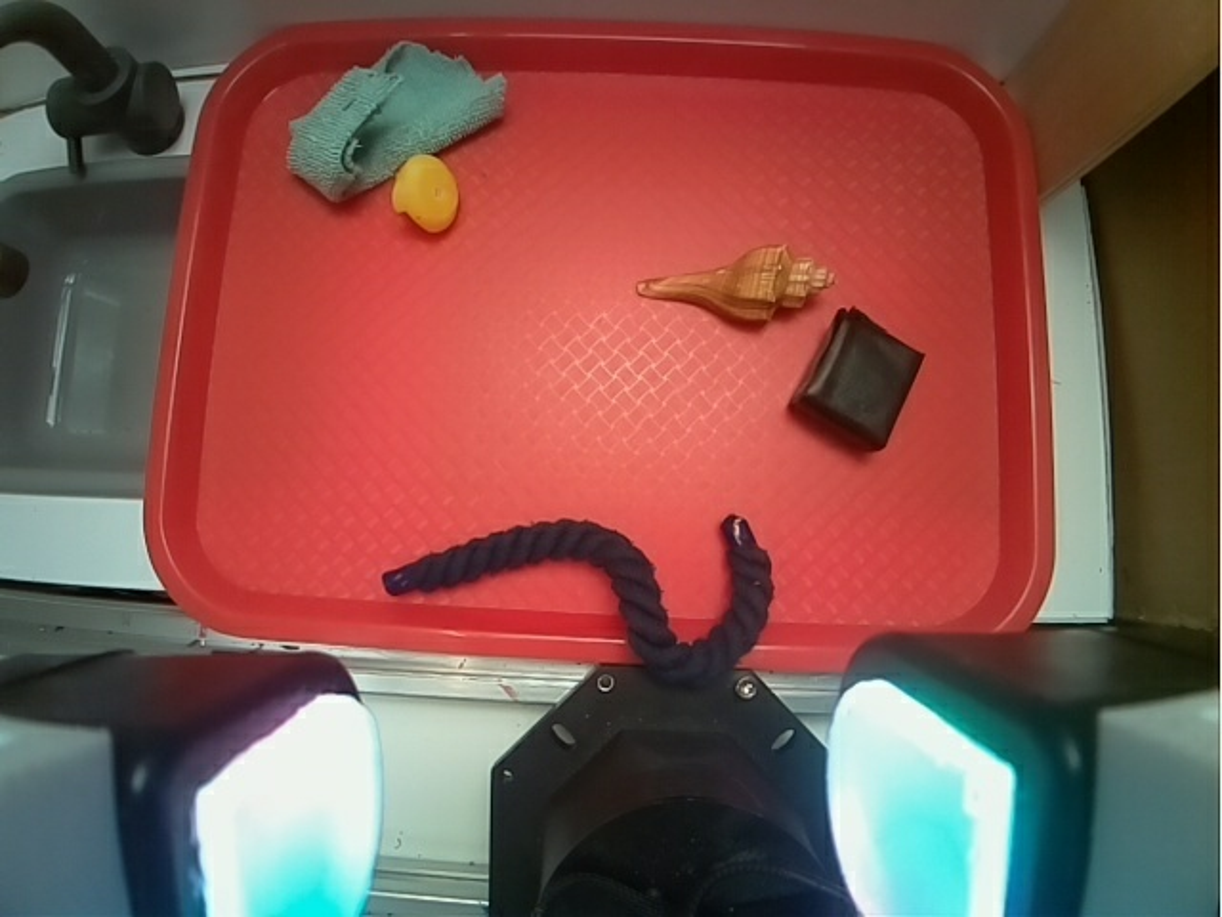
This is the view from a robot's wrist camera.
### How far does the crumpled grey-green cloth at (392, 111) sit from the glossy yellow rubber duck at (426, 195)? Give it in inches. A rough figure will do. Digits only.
2

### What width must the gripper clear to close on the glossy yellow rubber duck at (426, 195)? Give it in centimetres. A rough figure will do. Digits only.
3

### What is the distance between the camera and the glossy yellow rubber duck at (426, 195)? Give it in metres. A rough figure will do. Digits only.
0.28

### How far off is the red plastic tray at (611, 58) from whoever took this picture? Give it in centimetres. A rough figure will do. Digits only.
30

